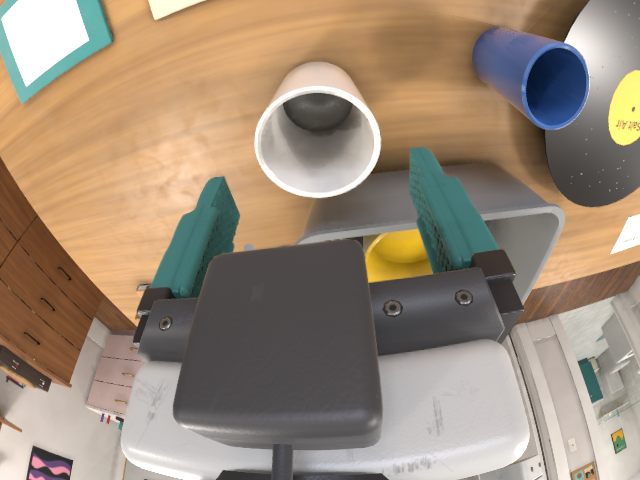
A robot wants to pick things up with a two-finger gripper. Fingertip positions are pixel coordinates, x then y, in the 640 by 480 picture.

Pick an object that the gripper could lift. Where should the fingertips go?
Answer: [[515, 122], [552, 27]]

